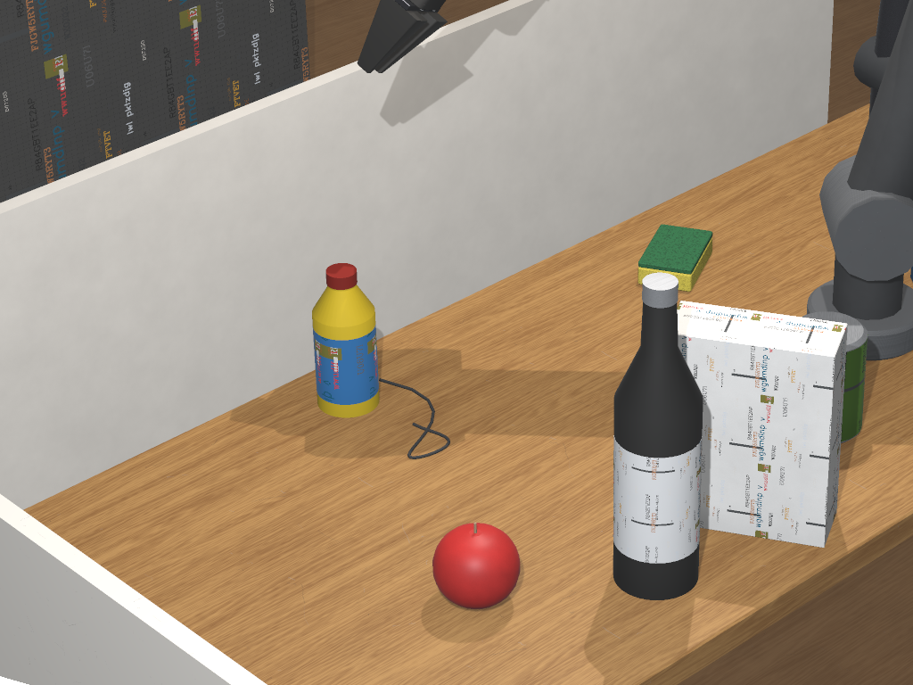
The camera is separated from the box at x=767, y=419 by 8 ft.
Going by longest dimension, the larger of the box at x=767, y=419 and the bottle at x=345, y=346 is the box.
